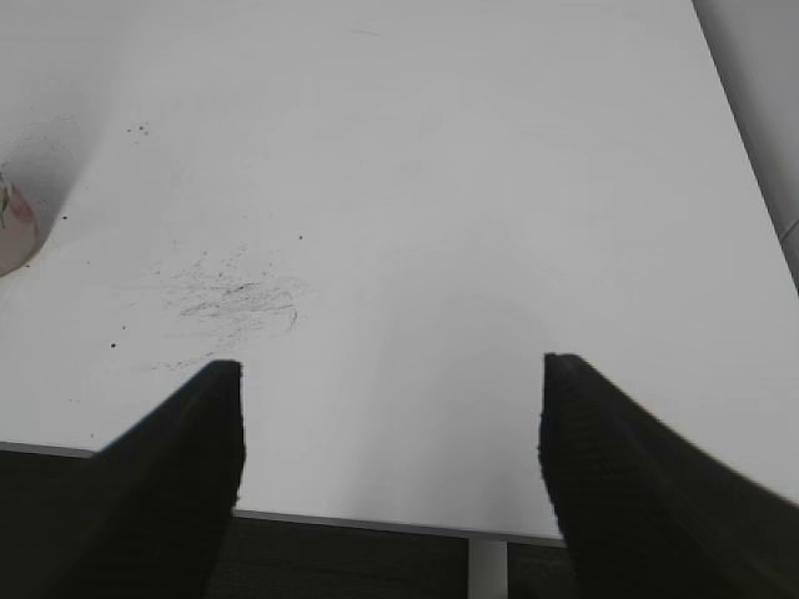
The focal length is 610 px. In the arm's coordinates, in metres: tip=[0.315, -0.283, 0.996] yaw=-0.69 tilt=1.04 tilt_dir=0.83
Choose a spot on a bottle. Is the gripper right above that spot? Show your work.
Bottle: pixel (18, 219)
Going straight down, the gripper lands at: (354, 590)
Gap right in the image ≈ -0.222 m
Gap up in the image ≈ 0.217 m
Image right, in the arm's axes = (cos(yaw), sin(yaw)) = (cos(-0.69), sin(-0.69)) = (0.771, -0.637)
Image up, in the arm's axes = (-sin(yaw), cos(yaw)) = (0.637, 0.771)
Move = gap right × image right + gap up × image up = -0.222 × (0.771, -0.637) + 0.217 × (0.637, 0.771) = (-0.033, 0.309) m
Target = tip + move = (0.315, -0.283) + (-0.033, 0.309) = (0.282, 0.026) m
Distance to move = √((-0.033)² + 0.309²) = 0.311 m
Lined up (within 0.02 m)? 0.311 ≥ 0.02, so no
